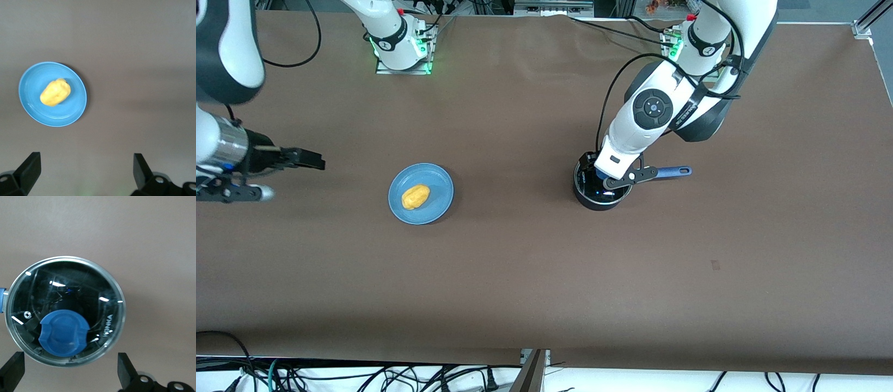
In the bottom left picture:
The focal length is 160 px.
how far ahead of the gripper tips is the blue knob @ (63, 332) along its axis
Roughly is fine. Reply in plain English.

3 cm.

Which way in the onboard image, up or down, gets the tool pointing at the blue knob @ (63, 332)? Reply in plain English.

That's a move up.

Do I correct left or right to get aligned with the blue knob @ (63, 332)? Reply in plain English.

Easy: left.

